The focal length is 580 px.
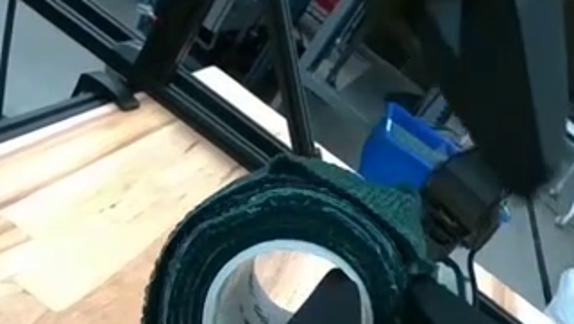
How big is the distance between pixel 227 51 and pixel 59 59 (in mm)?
770

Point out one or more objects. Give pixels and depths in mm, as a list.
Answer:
- dark green bandage roll [183, 319]: 103 mm

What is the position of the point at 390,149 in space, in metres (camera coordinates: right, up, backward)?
(0.355, 0.041, -1.955)

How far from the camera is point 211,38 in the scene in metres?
2.711

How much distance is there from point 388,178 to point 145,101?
143.0cm

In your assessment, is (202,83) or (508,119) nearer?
(508,119)

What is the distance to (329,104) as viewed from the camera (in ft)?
9.794

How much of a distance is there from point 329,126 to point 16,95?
4.449 ft

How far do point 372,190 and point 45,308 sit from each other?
12.96 inches

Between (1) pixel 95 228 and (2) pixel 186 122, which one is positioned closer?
(1) pixel 95 228

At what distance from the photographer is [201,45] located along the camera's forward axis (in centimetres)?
268.9

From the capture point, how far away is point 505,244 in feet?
10.752

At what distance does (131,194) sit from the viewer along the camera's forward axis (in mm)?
511

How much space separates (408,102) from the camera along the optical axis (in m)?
3.196

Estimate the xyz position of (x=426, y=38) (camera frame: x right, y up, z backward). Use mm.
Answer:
(37, 32, -151)

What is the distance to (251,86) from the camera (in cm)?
249.6

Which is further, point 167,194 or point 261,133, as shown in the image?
point 261,133

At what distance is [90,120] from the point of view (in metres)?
0.564
